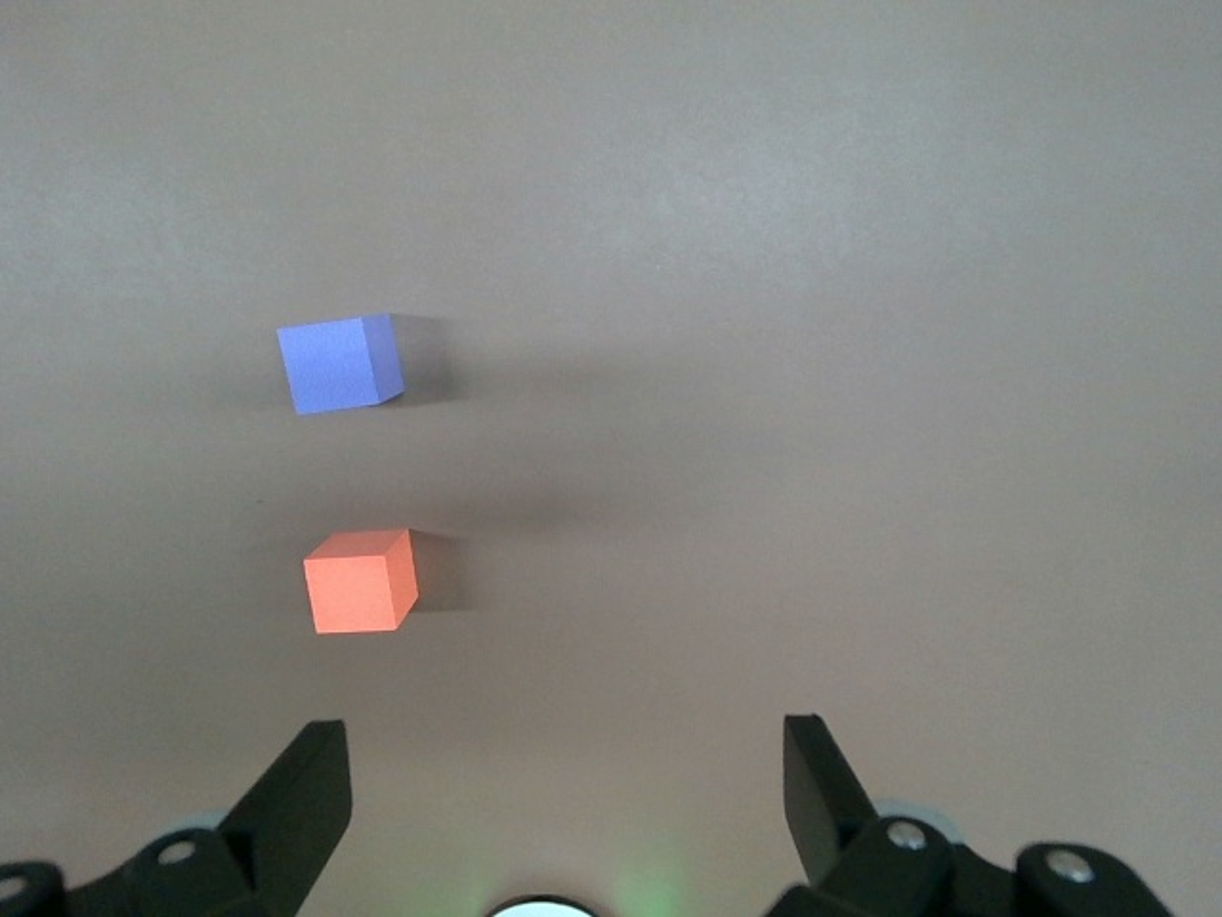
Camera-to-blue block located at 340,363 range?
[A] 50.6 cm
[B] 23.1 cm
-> [A]
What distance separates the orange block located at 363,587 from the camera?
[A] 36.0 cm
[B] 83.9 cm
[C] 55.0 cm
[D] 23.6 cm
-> [C]
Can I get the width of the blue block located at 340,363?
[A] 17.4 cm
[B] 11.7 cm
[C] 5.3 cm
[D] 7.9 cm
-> [D]
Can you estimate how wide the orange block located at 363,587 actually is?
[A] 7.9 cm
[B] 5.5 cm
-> [A]
